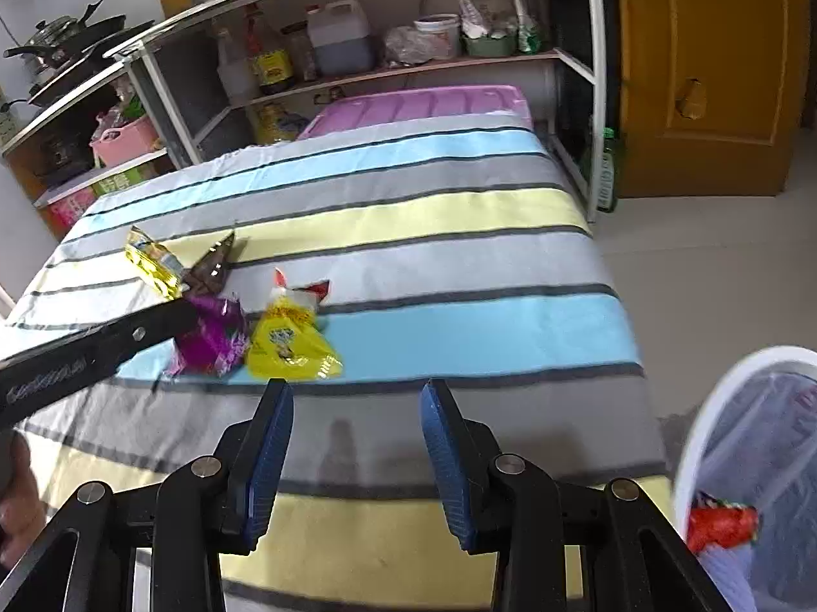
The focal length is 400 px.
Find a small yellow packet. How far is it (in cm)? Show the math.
Position in the image: (286, 346)
Endpoints: (292, 379), (299, 304)
Apparent size = sqrt((299 - 292)**2 + (379 - 304)**2) = 75 px
Real size ~ 3.9 cm
Distance from the camera = focal length * real size / apparent size = 400 * 3.9 / 75 = 20.8 cm
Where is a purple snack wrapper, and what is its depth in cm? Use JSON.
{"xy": [218, 343], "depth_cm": 20.2}
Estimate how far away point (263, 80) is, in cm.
102.1
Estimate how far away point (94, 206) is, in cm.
48.5
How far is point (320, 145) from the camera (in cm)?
38.7
